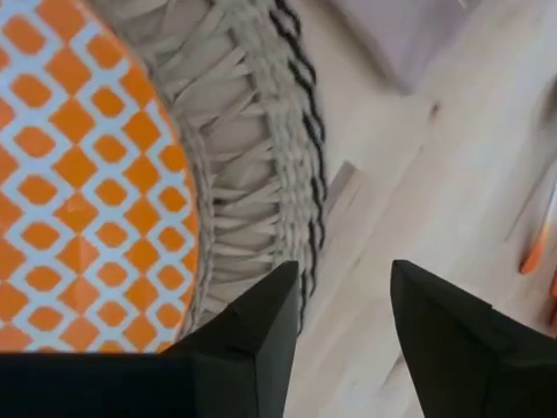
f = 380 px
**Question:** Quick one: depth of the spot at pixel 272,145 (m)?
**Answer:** 0.177 m.

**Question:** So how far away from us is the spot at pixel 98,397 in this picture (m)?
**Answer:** 0.036 m.

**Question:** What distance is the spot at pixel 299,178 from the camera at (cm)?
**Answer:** 18.8 cm.

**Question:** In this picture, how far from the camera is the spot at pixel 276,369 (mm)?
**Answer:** 72 mm.

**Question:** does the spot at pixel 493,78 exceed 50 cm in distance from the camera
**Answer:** No.

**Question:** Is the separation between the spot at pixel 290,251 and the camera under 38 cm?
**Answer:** Yes.

